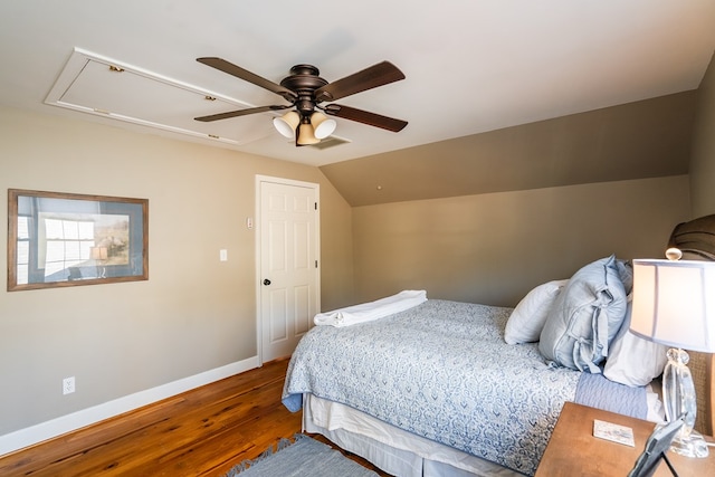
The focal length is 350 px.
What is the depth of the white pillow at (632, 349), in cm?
152.8
